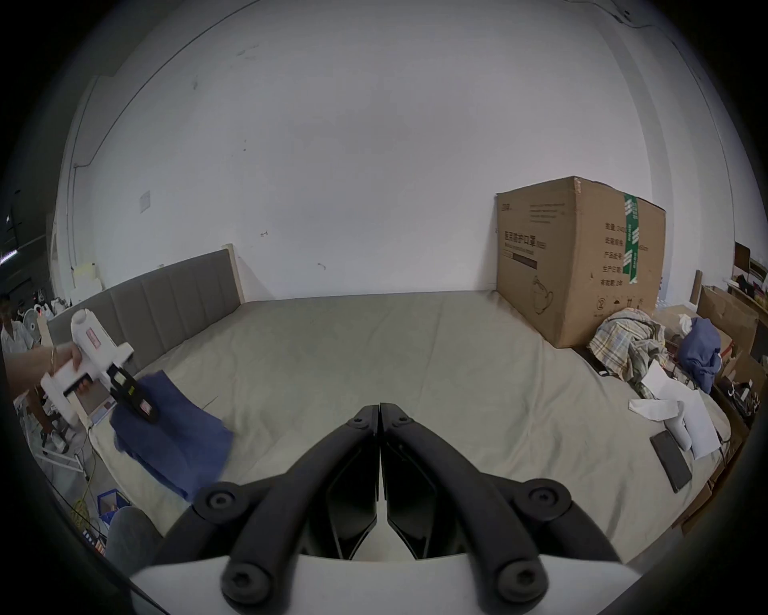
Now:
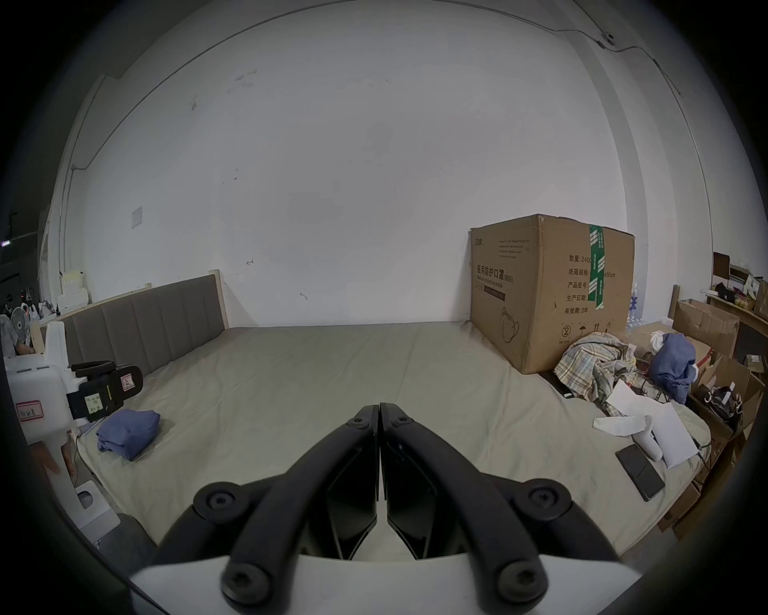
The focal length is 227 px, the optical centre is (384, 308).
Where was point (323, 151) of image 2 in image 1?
[336, 116]
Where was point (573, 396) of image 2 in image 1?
[608, 375]
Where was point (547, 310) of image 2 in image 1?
[583, 279]
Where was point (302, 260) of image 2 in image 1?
[318, 229]
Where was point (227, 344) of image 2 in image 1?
[243, 319]
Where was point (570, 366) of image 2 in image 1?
[605, 341]
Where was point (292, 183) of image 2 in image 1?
[305, 150]
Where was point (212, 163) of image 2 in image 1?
[219, 138]
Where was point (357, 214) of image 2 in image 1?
[376, 178]
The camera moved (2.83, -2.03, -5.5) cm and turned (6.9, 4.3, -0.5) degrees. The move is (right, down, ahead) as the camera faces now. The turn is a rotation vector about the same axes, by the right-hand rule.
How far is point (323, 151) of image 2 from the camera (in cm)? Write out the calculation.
In image 1: (336, 116)
Lens distortion: too large to triangulate
Depth ≈ 101.8 cm
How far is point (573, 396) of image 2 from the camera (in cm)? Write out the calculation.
In image 1: (608, 375)
Lens distortion: too large to triangulate
Depth ≈ 46.0 cm
